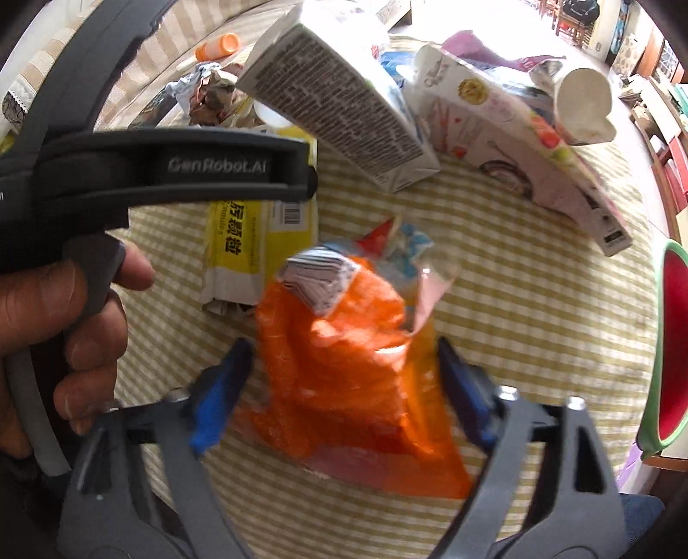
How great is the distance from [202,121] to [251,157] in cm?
16.7

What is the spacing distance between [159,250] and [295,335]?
0.159m

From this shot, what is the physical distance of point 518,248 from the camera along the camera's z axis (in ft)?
0.426

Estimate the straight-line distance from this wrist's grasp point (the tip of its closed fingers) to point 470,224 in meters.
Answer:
0.097

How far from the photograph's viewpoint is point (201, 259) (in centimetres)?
16.1

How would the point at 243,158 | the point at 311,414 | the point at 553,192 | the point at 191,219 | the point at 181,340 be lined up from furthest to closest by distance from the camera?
the point at 191,219, the point at 181,340, the point at 553,192, the point at 311,414, the point at 243,158

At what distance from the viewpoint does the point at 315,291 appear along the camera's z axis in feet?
0.263

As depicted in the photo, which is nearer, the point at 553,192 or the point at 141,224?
the point at 553,192

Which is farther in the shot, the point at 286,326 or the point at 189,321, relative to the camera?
the point at 189,321

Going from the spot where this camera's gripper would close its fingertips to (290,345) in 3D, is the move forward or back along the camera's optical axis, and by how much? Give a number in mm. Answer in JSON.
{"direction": "back", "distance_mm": 45}

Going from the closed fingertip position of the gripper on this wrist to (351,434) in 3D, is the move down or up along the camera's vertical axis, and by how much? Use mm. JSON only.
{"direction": "down", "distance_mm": 23}

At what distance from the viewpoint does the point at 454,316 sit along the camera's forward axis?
4.91 inches

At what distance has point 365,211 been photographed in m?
0.152

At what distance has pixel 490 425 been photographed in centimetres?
6.1

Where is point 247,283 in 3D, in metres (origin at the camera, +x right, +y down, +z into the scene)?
(-0.045, 0.007, 0.120)

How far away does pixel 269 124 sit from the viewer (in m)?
0.135

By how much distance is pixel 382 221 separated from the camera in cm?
14.8

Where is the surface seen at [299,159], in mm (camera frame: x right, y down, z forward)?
(-13, -34, 76)

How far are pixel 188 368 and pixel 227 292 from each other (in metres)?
0.067

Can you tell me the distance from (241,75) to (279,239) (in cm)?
7.6

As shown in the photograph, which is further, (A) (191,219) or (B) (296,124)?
(A) (191,219)

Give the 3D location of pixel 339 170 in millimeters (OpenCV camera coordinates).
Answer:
(-2, -65, 165)

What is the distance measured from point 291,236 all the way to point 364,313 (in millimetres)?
60

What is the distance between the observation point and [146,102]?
441mm

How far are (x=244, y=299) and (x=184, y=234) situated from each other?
0.097 m

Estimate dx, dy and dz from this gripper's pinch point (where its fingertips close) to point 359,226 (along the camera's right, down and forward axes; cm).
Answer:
(0.9, -6.1, 2.0)

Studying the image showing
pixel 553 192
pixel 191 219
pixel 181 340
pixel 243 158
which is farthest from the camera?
pixel 191 219
